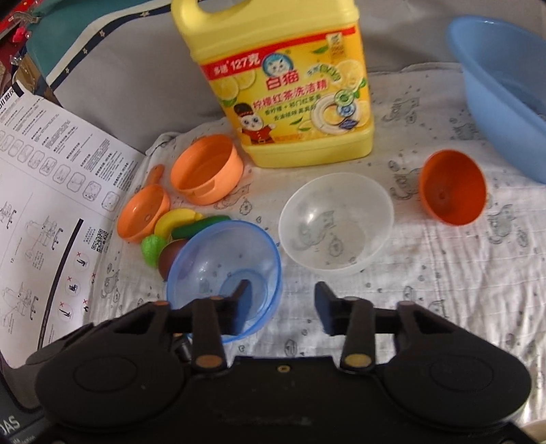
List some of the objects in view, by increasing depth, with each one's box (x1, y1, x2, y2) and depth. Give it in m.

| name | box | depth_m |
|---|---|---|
| yellow detergent jug | [171, 0, 374, 167] | 0.186 |
| orange cup | [419, 150, 487, 226] | 0.189 |
| clear plastic bowl | [279, 173, 394, 276] | 0.232 |
| brown toy fruit | [158, 239, 188, 281] | 0.249 |
| green toy vegetable | [141, 235, 168, 268] | 0.259 |
| green toy vegetable | [171, 216, 231, 240] | 0.269 |
| yellow toy banana | [154, 208, 203, 239] | 0.279 |
| orange cup | [171, 135, 244, 206] | 0.324 |
| orange cup | [117, 165, 170, 243] | 0.328 |

